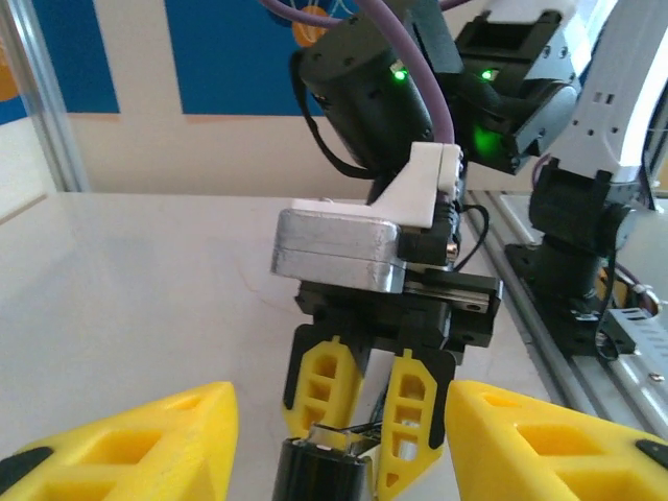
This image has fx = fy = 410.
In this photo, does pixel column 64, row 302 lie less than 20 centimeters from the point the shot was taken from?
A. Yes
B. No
B.
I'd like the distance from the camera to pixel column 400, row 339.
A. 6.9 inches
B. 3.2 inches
A.
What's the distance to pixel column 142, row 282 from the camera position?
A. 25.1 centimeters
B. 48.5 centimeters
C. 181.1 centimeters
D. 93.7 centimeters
B.
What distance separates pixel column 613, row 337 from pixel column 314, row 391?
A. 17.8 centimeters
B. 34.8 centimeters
B.
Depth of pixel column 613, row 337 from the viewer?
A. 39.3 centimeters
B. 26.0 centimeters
A.
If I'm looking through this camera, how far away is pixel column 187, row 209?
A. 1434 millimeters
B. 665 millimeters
B.
